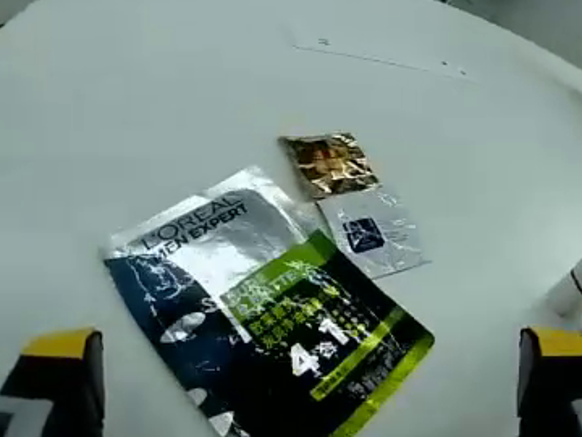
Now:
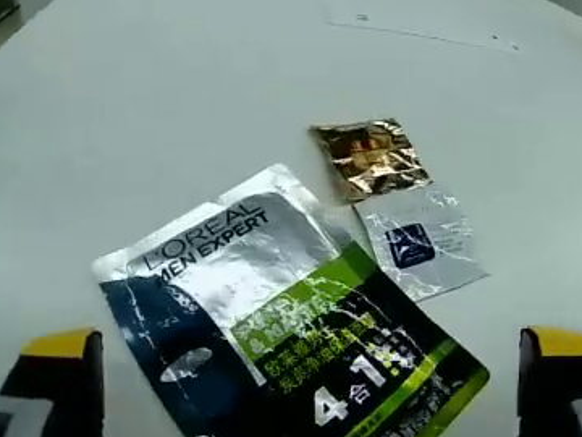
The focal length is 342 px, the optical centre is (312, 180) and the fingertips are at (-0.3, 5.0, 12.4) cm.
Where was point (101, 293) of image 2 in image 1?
[104, 269]
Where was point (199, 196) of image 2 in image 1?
[185, 189]
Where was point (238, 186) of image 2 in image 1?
[220, 183]
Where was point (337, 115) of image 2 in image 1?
[301, 128]
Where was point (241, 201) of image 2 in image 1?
[224, 195]
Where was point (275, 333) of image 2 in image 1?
[257, 299]
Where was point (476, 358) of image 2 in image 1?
[421, 324]
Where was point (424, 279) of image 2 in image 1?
[376, 261]
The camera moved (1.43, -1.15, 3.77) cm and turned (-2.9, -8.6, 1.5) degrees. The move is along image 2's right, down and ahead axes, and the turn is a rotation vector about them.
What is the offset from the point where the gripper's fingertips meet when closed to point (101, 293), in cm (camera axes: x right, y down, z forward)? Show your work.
In image 1: (104, 269)
Lens distortion: large, but it has little effect on this depth
With the camera's turn undone = (104, 269) rotated by (2.9, 8.6, -1.5) degrees = (173, 249)
Disparity in x = 173 - 101 = 72 px
Pixels from centre = 173 - 312 = -139 px
Depth = (focal length × move right - pixels from centre × move ahead) / disparity = (342 × 1.43 - (-139) × 3.77) / 72 = (489.06 - (-524.03)) / 72 = 1013.09 / 72 = 14.1 cm
Right of the camera ≈ -10.7 cm
Down from the camera ≈ 5.6 cm
Offset = (right, down, depth) - fingertips = (-10.7, 5.6, 14.1) - (-0.3, 5.0, 12.4) = (-10.4, 0.6, 1.7) cm
Between the fingers? no
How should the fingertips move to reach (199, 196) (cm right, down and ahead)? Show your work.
In image 1: (185, 189)
Lens distortion: small
With the camera's turn undone = (185, 189) rotated by (2.9, 8.6, -1.5) degrees = (241, 174)
Disparity in x = 241 - 199 = 42 px
Pixels from centre = 241 - 312 = -71 px
Depth = (focal length × move right - pixels from centre × move ahead) / disparity = (342 × 1.43 - (-71) × 3.77) / 42 = (489.06 - (-267.67)) / 42 = 756.73 / 42 = 18.0 cm
Right of the camera ≈ -6.2 cm
Down from the camera ≈ 0.9 cm
Offset = (right, down, depth) - fingertips = (-6.2, 0.9, 18.0) - (-0.3, 5.0, 12.4) = (-5.9, -4.1, 5.6) cm
Between the fingers? no
